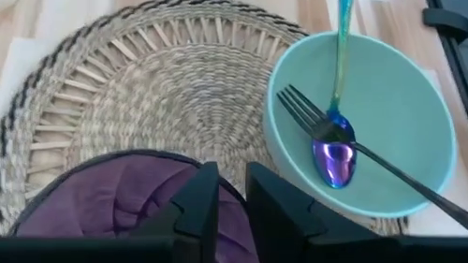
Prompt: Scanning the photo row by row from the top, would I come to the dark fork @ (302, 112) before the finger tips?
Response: Yes.

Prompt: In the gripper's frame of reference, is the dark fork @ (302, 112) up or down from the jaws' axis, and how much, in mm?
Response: Down by 28 millimetres.

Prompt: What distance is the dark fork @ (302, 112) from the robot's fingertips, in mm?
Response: 183 millimetres.

